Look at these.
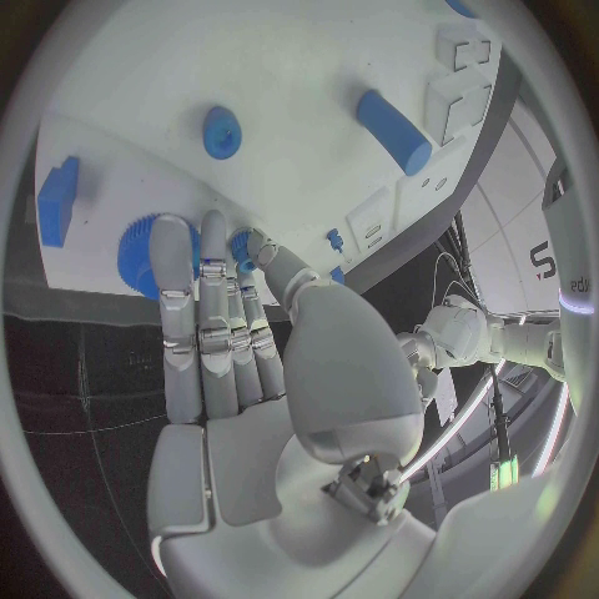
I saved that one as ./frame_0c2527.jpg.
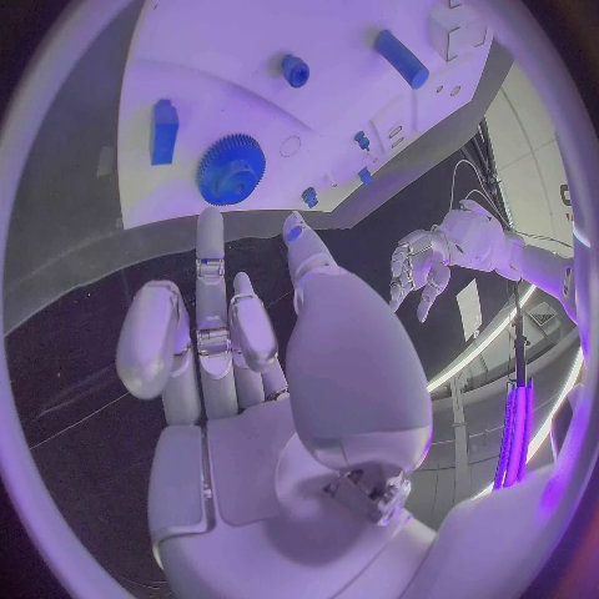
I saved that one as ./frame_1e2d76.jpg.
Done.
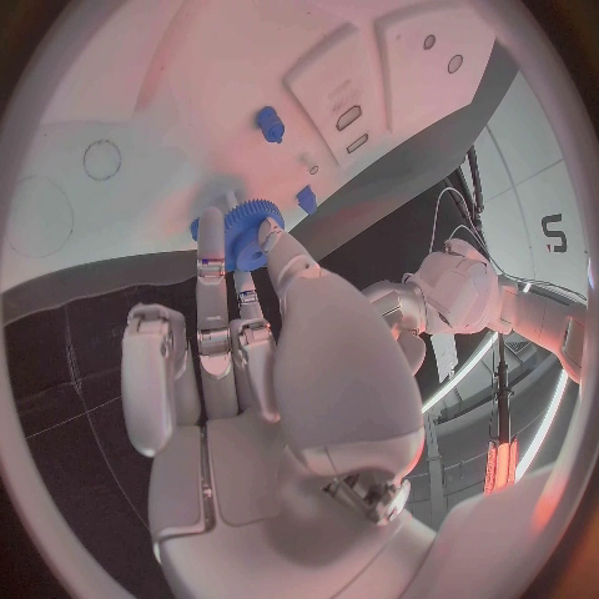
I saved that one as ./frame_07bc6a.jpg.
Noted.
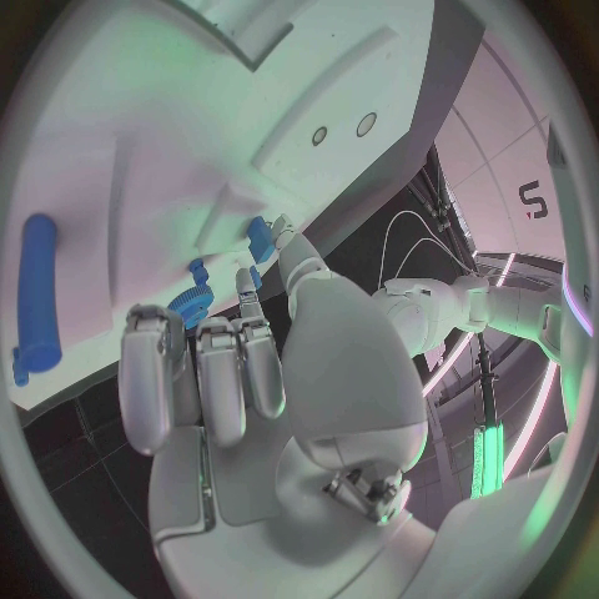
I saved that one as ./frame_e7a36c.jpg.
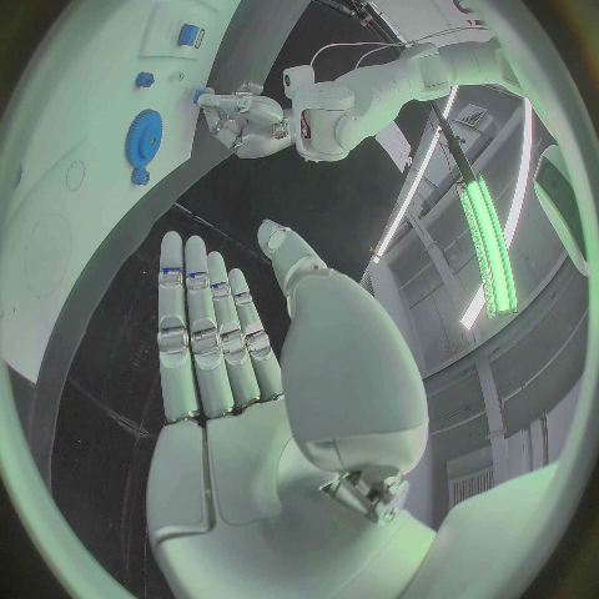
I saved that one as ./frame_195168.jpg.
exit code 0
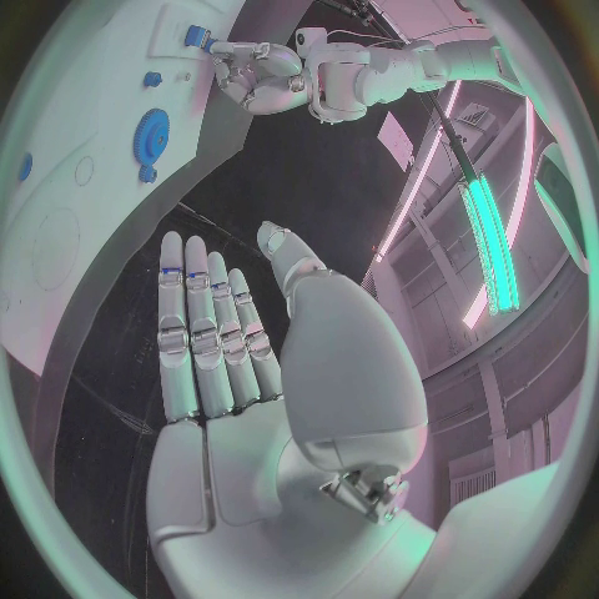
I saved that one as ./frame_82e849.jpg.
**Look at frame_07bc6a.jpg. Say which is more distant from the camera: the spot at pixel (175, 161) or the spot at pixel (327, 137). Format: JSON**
{"answer": "spot at pixel (327, 137)"}

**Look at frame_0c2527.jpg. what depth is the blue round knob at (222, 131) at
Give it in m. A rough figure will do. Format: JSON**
{"answer_m": 0.04}

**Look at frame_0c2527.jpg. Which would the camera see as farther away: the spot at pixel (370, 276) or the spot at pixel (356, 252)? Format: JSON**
{"answer": "spot at pixel (370, 276)"}

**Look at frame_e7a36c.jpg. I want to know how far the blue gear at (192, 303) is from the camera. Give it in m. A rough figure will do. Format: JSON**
{"answer_m": 0.16}

